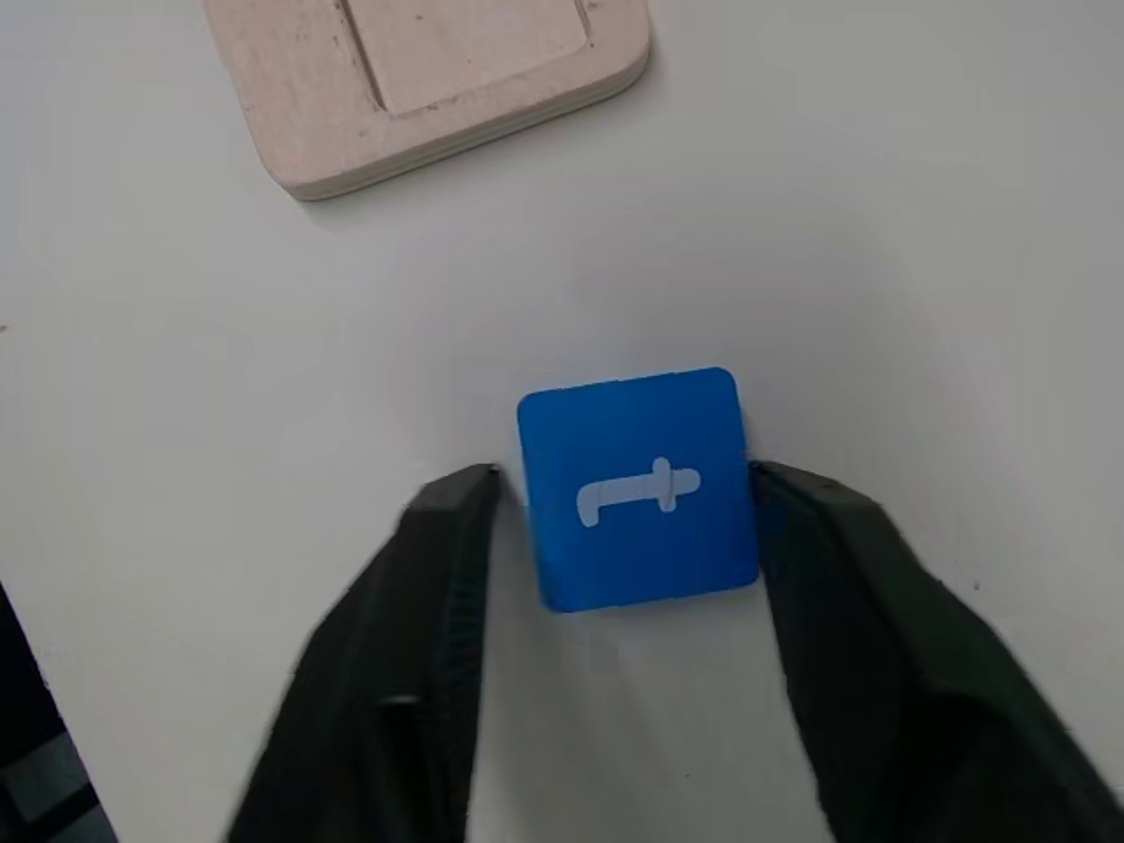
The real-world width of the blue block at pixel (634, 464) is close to 3.1 centimetres.
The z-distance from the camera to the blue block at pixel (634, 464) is 9.9 centimetres.
